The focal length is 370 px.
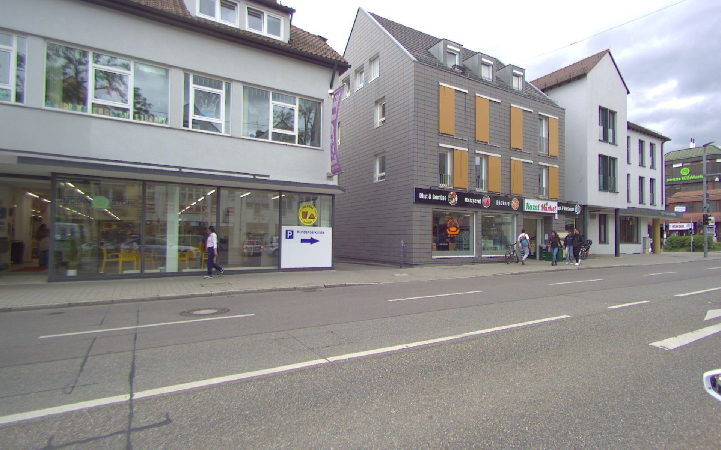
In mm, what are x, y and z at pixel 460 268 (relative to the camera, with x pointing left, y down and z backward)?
(-4012, 1598, -15181)

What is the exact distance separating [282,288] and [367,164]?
11162 millimetres

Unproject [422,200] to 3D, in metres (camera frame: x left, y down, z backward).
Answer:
(-2.68, -1.19, -16.85)

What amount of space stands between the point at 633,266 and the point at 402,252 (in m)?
10.6

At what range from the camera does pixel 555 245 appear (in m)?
18.4

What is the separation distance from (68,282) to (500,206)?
18226 millimetres

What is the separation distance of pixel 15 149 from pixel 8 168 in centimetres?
178

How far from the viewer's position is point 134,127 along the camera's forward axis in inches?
444

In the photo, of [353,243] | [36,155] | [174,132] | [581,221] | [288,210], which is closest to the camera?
[36,155]

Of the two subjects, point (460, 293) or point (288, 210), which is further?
point (288, 210)

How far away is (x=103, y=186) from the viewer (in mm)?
14574

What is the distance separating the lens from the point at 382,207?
725 inches

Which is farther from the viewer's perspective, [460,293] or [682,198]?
[682,198]

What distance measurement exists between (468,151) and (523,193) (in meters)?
4.67

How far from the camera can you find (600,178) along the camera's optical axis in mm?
25457

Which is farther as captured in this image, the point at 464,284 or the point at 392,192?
the point at 392,192

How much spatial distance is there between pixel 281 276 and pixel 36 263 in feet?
33.9

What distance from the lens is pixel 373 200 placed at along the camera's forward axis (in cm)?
1921

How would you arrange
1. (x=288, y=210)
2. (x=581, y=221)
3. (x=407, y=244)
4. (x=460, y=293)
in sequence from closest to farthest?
(x=460, y=293) < (x=407, y=244) < (x=288, y=210) < (x=581, y=221)

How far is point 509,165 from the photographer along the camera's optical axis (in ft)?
65.7

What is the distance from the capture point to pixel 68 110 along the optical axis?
10.4 metres

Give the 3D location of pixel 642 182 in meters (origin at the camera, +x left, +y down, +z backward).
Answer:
(-25.28, -3.92, -33.50)

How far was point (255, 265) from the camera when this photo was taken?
13.5m
